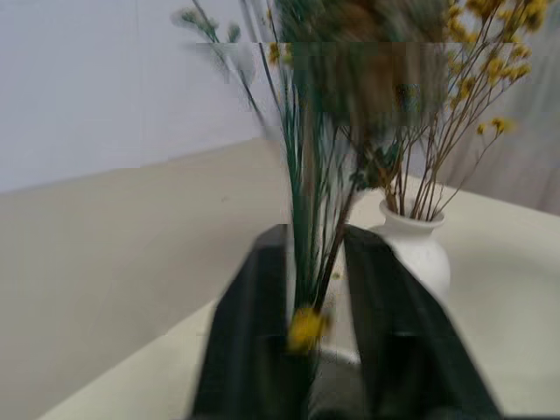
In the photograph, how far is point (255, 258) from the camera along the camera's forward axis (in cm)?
7.5

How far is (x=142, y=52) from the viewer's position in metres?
0.582

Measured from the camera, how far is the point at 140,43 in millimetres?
574

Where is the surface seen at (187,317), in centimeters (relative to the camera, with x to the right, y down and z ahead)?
(-8.5, 9.6, 31.4)

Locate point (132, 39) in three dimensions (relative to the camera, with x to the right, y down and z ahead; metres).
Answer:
(-0.244, -0.285, 0.562)

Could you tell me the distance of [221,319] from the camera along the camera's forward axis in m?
0.066

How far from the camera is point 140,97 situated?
613mm

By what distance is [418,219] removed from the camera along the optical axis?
0.249 meters

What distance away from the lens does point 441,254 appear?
0.250 metres

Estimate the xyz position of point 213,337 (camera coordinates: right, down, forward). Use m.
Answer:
(-0.013, 0.023, 0.064)

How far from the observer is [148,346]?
0.276 m

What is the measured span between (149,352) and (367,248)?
25.2 centimetres

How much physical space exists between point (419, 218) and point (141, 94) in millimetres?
548

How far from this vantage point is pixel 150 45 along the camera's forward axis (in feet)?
1.929
